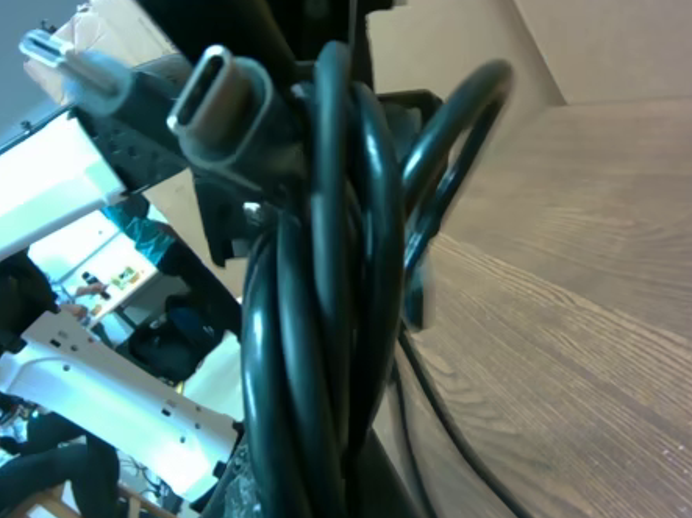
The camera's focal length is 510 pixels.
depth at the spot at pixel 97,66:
249 millimetres
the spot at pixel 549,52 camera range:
958 millimetres
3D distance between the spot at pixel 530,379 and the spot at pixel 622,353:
90 millimetres
